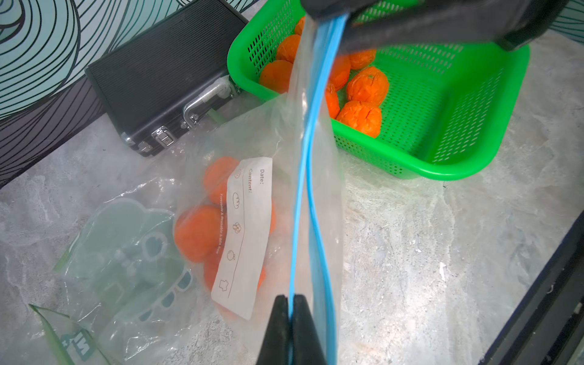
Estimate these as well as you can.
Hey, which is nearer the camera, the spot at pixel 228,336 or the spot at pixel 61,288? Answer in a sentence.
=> For the spot at pixel 228,336 versus the spot at pixel 61,288, closer to the camera is the spot at pixel 228,336.
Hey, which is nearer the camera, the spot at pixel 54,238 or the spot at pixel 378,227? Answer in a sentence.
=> For the spot at pixel 54,238 versus the spot at pixel 378,227, closer to the camera is the spot at pixel 378,227.
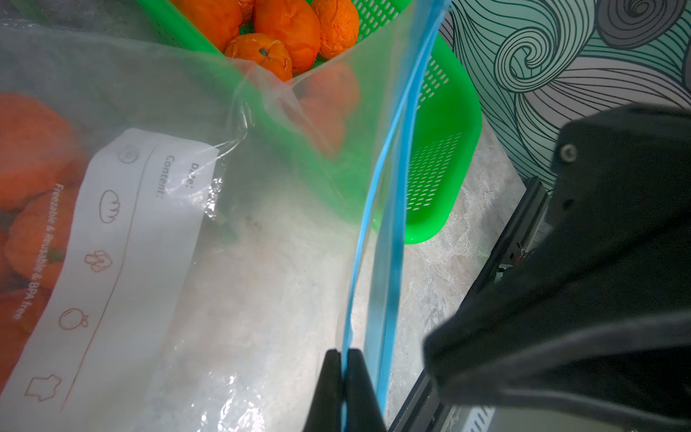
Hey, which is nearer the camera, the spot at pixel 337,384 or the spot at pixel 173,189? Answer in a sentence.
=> For the spot at pixel 337,384 versus the spot at pixel 173,189, closer to the camera is the spot at pixel 337,384.
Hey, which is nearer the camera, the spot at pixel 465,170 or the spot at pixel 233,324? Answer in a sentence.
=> For the spot at pixel 465,170 versus the spot at pixel 233,324, closer to the camera is the spot at pixel 233,324.
